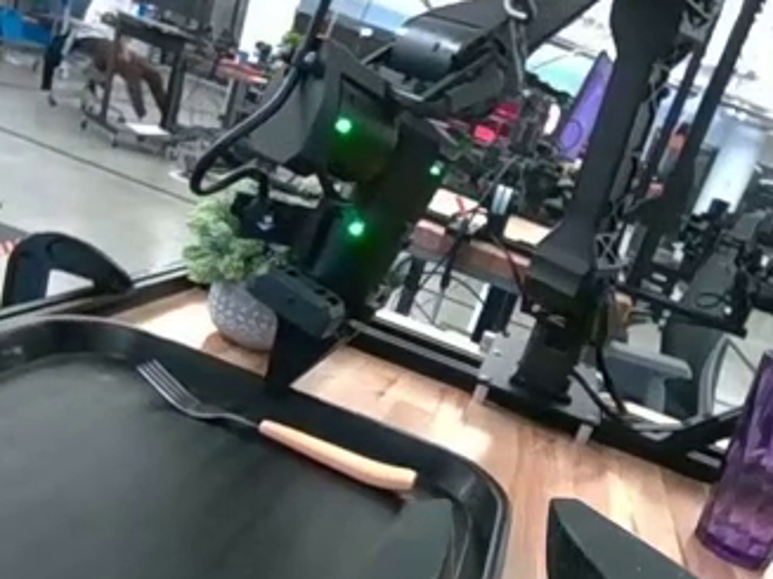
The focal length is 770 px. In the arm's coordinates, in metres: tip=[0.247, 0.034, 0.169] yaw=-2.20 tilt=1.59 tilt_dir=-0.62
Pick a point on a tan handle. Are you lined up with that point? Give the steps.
Tan handle: at (393, 478)
Spot straight below the gripper: below the image
Error right in the image ≈ 0.009 m
Error up in the image ≈ 0.363 m
Image right, in the arm's axes = (cos(yaw), sin(yaw)) = (cos(-2.20), sin(-2.20)) = (-0.589, -0.808)
Image up, in the arm's axes = (-sin(yaw), cos(yaw)) = (0.808, -0.589)
Move = error right × image right + error up × image up = 0.009 × (-0.589, -0.808) + 0.363 × (0.808, -0.589) = (0.288, -0.221) m
Target = tip + move = (0.247, 0.034) + (0.288, -0.221) = (0.535, -0.187) m
Distance to move = √(0.288² + (-0.221)²) = 0.363 m
Lined up (within 0.02 m)? 0.363 ≥ 0.02, so no
